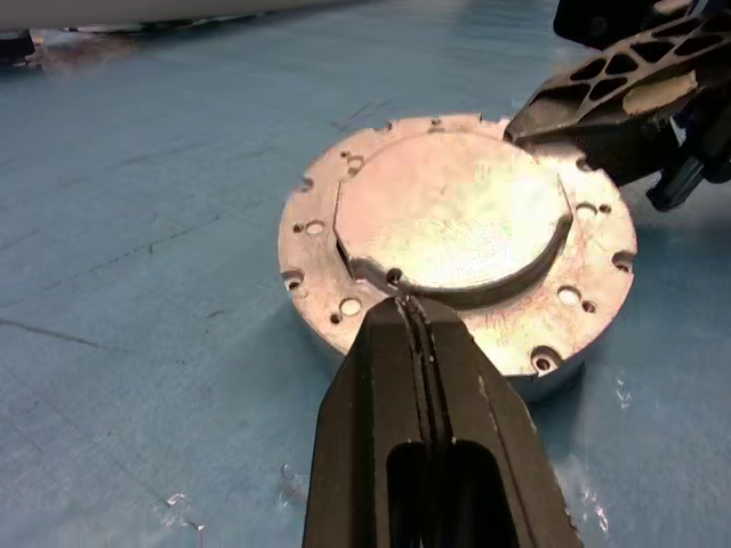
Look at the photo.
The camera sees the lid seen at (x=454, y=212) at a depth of five inches.
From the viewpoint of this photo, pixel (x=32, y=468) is four inches away.
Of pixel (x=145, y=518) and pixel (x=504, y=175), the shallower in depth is pixel (x=145, y=518).
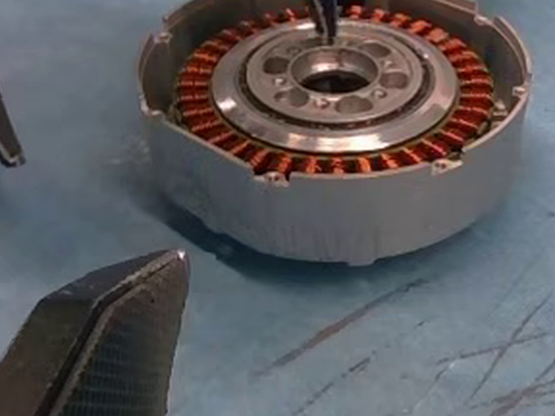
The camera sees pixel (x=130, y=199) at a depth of eight inches.
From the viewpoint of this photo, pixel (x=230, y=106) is seven inches away.
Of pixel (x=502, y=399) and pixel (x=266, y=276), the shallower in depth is pixel (x=502, y=399).
